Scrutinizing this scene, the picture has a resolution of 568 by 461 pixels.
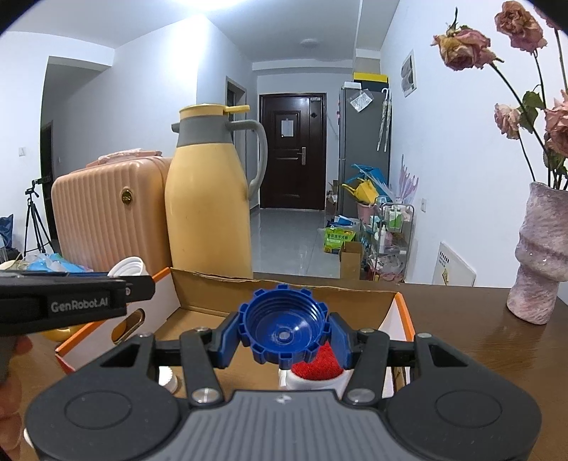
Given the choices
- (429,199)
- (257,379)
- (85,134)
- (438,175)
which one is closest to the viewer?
(257,379)

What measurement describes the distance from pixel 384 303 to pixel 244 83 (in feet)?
13.94

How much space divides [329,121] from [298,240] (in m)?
2.25

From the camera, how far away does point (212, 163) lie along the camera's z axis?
354mm

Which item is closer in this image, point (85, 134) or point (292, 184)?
point (85, 134)

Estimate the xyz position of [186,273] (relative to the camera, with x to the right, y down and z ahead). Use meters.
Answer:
(-0.142, 0.025, 0.363)

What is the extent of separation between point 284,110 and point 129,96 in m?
2.62

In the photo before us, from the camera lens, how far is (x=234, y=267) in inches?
16.15

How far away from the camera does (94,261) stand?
422 millimetres

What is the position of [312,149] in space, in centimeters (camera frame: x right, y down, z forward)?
(46.8, -179.7, 416.8)

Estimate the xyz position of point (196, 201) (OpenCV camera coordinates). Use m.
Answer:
(-0.127, -0.078, 0.360)

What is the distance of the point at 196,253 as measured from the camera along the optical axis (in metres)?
0.39

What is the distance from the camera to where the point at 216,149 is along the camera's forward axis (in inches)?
13.97

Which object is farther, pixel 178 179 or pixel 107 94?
pixel 107 94

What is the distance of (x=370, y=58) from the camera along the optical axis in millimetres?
2614

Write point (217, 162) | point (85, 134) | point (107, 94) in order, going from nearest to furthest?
point (217, 162), point (107, 94), point (85, 134)

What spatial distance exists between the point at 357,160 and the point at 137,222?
2.66 meters

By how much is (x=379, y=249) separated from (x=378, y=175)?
2.706 ft

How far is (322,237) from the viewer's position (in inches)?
132.08

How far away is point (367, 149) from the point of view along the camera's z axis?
2.57 meters

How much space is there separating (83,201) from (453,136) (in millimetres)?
1475

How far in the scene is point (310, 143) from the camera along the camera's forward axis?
13.635 feet

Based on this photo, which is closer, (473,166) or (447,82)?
(473,166)
